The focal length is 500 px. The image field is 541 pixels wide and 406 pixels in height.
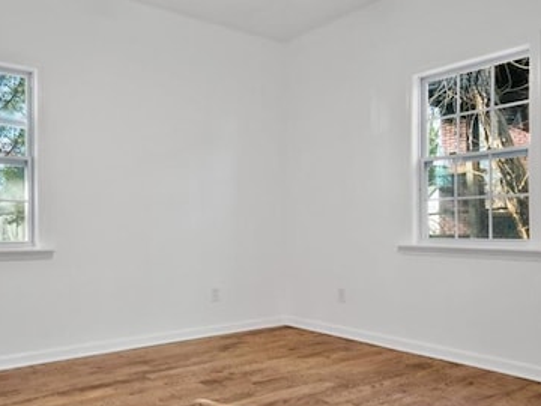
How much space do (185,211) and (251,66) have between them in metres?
1.61

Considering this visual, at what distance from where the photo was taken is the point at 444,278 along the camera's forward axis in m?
3.96

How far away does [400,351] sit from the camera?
13.4 ft

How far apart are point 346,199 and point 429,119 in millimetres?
927

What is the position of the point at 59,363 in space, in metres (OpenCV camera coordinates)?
(-1.52, 1.16, 3.33)

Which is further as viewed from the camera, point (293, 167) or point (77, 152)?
point (293, 167)

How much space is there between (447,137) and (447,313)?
4.41ft

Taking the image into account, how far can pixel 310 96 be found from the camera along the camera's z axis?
4975 millimetres

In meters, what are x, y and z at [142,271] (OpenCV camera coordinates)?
(-1.07, 0.57, 3.98)

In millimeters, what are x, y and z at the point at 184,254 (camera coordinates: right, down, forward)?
(-767, 458, 4274)

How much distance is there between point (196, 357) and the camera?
364cm

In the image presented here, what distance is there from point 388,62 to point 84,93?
8.18 feet

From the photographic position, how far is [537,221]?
3.51 meters

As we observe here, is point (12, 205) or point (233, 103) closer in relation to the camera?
point (12, 205)

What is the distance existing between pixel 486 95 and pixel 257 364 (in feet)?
8.31

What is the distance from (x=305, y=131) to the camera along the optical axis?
4.99 m

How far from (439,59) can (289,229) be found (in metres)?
1.99

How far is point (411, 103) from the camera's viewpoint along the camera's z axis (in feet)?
14.0

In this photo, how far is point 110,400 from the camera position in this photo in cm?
263

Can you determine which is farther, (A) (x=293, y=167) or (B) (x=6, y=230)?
(A) (x=293, y=167)

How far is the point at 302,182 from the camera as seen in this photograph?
4988mm

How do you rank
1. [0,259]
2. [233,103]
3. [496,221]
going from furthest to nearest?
1. [233,103]
2. [496,221]
3. [0,259]

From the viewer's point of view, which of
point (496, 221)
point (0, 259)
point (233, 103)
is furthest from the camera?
point (233, 103)
